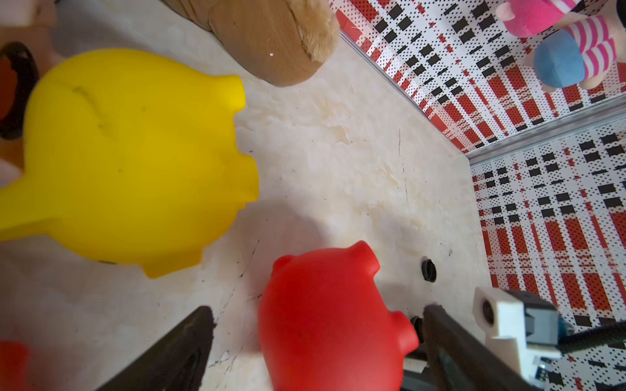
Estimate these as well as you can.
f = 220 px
gripper centering move for the red piggy bank located at (335,342) (inches; positive means left and down) = [-0.4, +1.6]
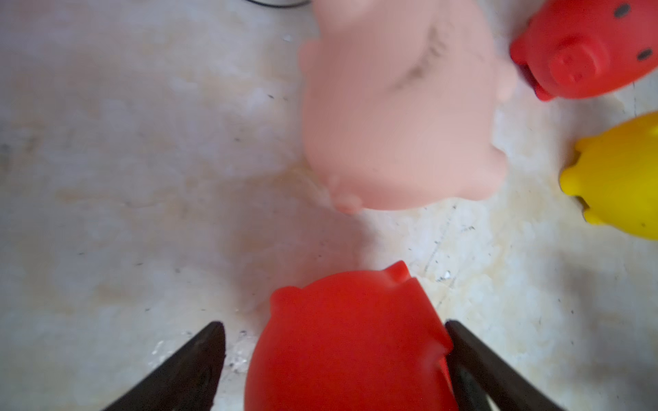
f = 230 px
gripper centering move for the yellow piggy bank located at (604,186) (inches; use signs: + is left and down) = [-10.0, -0.2]
